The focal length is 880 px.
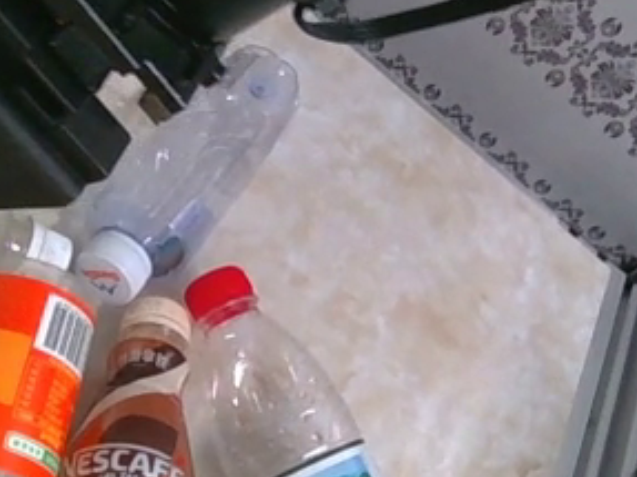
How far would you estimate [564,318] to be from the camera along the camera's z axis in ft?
1.956

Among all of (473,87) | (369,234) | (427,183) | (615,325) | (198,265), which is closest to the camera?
(198,265)

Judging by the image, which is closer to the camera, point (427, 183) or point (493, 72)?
point (427, 183)

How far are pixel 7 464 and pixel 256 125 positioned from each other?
0.232m

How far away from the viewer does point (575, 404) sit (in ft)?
1.843

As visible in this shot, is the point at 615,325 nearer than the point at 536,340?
No

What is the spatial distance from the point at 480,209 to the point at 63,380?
35.9 centimetres

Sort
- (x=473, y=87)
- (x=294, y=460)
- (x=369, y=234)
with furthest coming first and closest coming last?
(x=473, y=87) → (x=369, y=234) → (x=294, y=460)

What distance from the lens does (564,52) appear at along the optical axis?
0.652 metres

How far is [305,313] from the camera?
48.3cm

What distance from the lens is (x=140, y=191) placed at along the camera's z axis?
0.424 meters

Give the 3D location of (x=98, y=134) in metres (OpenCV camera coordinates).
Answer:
(-0.062, -0.029, 0.242)

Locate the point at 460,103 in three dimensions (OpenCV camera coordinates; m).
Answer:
(0.113, -0.108, 0.710)

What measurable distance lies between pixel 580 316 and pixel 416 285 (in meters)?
0.139

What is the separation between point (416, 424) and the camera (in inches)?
19.00

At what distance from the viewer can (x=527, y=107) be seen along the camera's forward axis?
689 millimetres

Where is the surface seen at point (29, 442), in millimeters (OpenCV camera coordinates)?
(-105, 74, 310)

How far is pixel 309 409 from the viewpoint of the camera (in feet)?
1.235

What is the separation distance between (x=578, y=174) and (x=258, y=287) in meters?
0.341

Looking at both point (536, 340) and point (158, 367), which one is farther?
point (536, 340)

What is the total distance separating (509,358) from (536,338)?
0.109ft

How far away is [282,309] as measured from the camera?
1.563ft

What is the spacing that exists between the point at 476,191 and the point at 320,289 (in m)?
0.174
